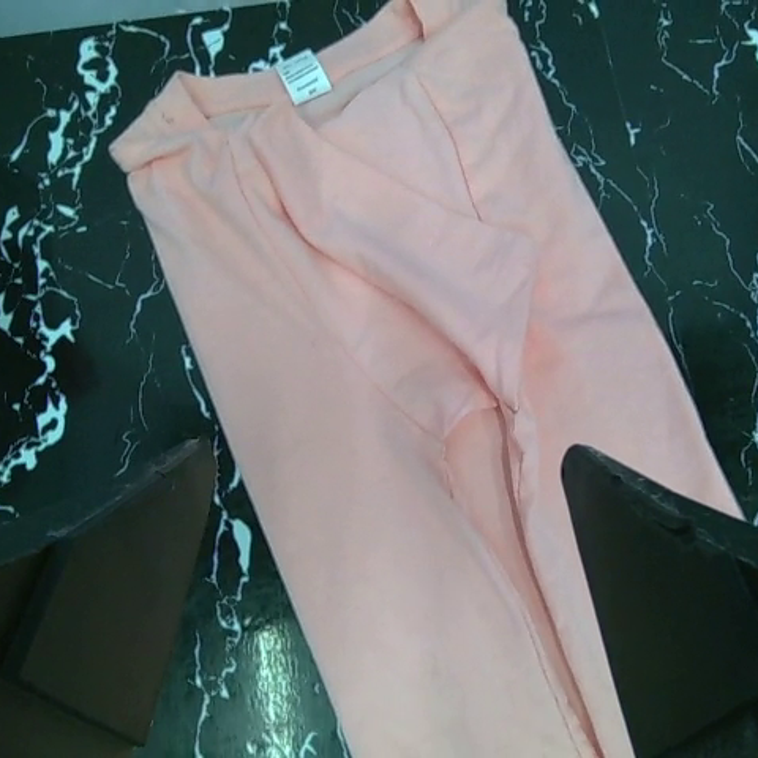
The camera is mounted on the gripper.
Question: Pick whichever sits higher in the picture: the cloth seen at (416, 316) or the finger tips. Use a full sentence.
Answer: The cloth seen at (416, 316) is higher in the picture.

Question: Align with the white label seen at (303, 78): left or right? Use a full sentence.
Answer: From the hand's current position, the white label seen at (303, 78) is to the left.

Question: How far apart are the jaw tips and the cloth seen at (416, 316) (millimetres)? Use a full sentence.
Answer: The cloth seen at (416, 316) sits 189 mm from the gripper's fingertips.

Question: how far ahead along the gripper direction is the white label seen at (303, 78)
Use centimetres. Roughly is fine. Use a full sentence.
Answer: For the fingertips to be even with the white label seen at (303, 78), the arm must advance 30 cm.

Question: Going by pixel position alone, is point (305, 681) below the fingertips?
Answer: Yes.

